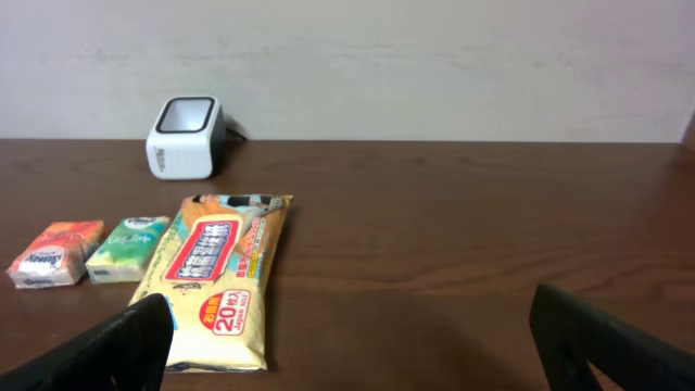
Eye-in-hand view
Input: In a straight line, how far is the pale green wipes pack from the fingertips?
Output: 29.9 centimetres
